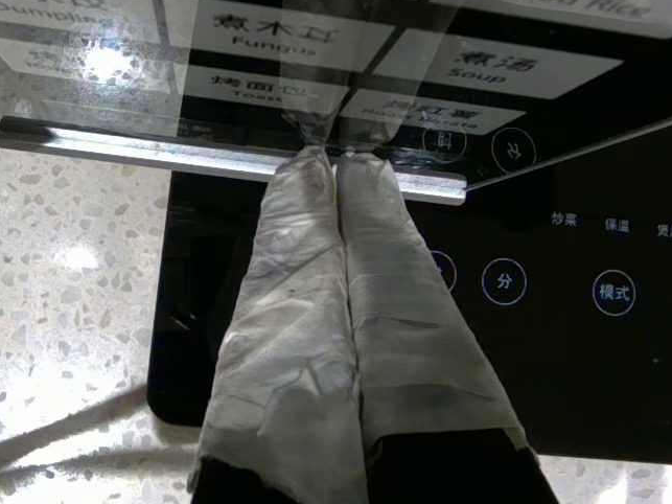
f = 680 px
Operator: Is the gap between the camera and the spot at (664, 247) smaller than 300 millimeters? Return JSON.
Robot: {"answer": true}
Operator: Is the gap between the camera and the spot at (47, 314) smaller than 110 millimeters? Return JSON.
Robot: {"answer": false}
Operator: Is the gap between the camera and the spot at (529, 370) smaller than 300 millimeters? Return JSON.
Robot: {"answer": true}
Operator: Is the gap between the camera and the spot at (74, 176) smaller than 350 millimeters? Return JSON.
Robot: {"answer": true}
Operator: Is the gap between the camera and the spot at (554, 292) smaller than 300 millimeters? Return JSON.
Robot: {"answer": true}
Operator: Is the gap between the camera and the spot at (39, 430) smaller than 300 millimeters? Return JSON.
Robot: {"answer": true}
